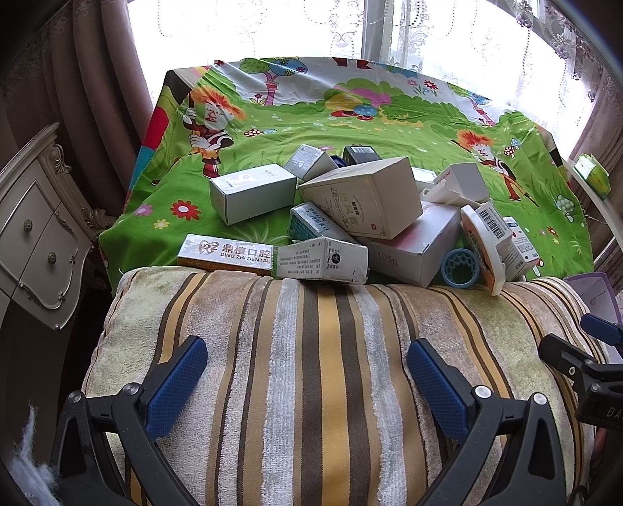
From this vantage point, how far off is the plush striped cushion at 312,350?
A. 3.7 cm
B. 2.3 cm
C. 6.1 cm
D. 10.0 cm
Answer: D
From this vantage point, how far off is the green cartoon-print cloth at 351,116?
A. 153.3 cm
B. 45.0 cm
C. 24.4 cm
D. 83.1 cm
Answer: B
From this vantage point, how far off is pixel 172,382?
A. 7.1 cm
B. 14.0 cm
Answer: A
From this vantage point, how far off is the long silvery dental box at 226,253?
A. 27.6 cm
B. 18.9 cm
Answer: B
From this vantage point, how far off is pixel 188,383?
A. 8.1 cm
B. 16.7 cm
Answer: A
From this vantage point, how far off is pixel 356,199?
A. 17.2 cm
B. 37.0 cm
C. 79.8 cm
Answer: A
